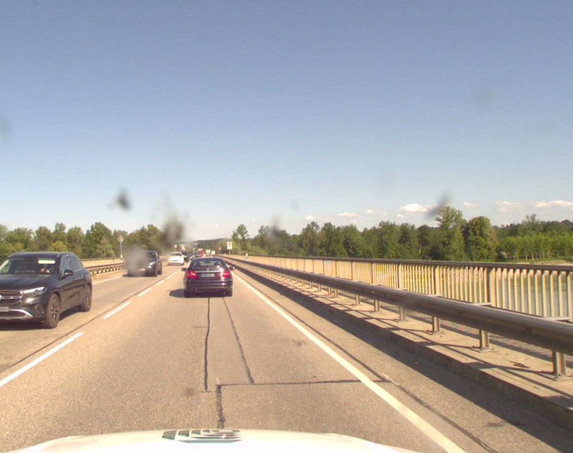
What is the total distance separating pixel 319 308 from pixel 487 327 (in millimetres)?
7151

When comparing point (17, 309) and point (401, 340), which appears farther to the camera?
point (17, 309)

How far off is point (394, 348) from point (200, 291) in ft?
28.3

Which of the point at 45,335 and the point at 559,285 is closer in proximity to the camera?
the point at 559,285

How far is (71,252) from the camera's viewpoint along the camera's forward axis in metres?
11.6

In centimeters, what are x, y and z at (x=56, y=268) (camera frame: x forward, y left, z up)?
(1103, 578, -101)

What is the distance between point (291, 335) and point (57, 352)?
161 inches

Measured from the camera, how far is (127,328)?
932cm

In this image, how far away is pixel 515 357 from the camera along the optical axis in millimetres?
6367

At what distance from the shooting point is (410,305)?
822cm

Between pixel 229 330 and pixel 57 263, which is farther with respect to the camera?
pixel 57 263

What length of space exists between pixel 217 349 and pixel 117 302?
27.6 feet

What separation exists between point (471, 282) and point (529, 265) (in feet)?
5.71

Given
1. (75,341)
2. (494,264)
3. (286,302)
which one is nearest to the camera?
(75,341)

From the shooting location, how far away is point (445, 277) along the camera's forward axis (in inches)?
406

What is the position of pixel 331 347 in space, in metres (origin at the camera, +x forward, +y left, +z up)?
(7.75, -0.64, -1.90)

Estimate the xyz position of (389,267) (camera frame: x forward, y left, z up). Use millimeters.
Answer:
(13140, -2515, -1080)

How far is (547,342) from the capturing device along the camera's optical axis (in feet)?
16.8

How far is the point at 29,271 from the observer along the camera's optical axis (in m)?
11.0

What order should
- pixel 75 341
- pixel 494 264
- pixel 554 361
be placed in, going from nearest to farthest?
pixel 554 361, pixel 75 341, pixel 494 264

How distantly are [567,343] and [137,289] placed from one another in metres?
17.4

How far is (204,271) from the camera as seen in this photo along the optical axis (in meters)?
15.2

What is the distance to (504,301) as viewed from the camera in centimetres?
847
